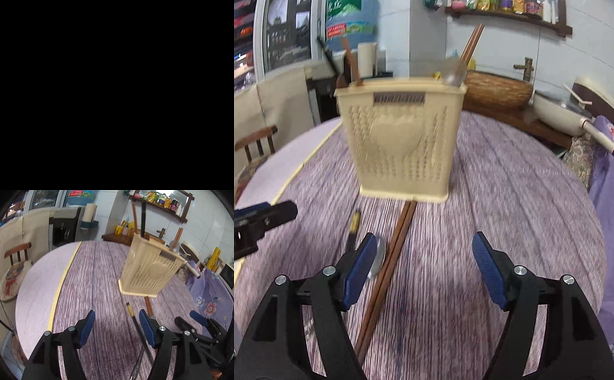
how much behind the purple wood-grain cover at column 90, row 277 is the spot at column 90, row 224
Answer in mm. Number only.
306
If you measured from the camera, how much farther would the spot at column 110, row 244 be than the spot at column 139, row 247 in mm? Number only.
364
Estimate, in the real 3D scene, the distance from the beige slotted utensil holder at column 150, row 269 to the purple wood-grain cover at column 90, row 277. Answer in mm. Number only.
170
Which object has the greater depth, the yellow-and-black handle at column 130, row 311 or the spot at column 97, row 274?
spot at column 97, row 274
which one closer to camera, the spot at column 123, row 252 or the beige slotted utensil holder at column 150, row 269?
beige slotted utensil holder at column 150, row 269
